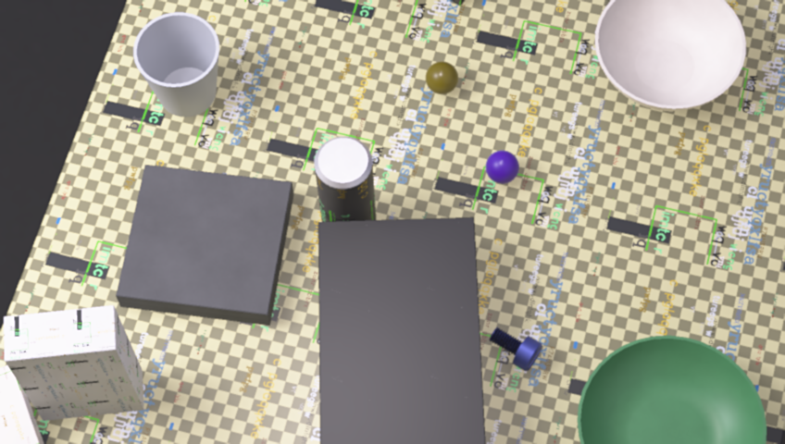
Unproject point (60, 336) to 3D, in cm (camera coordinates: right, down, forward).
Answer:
(-28.2, 9.7, 148.1)

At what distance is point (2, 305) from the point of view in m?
2.325

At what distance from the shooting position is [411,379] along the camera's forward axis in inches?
61.69

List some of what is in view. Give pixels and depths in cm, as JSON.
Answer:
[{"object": "box", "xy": [74, 363], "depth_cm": 149.5}]

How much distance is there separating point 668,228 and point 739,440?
0.739 feet

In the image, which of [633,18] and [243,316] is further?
[633,18]

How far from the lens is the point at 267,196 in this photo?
1.680 metres

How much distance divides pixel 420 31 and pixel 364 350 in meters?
0.378

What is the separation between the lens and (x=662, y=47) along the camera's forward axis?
1770 mm

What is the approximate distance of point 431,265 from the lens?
63.50 inches

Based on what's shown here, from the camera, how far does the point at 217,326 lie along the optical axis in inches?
65.26

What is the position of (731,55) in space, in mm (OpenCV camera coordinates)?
(338, -166, 1736)

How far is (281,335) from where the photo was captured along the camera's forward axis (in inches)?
65.06

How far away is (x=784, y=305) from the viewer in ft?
5.431

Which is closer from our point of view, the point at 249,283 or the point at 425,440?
the point at 425,440

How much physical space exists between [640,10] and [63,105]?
988mm

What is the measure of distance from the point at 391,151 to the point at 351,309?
20.5 centimetres

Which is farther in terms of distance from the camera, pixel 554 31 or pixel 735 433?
pixel 554 31
